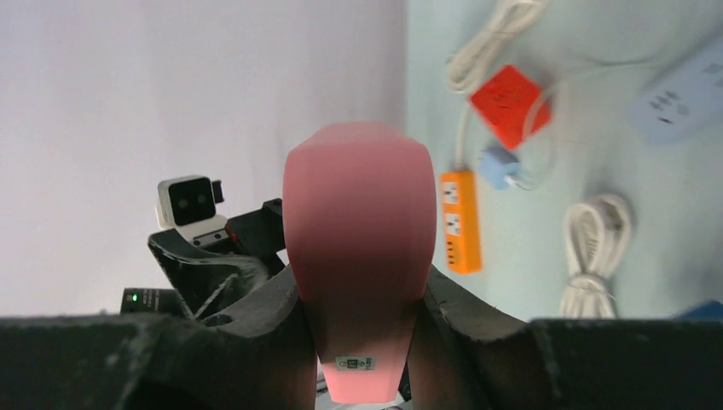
> Tell me the distance between the camera and point (367, 84). Say it as you would aloud.
seventy-six centimetres
> Could you check if point (36, 294) is closer to the camera than 31 centimetres?
no
> dist point (535, 105) to point (292, 350)? Say it as you would aloud.
thirty-nine centimetres
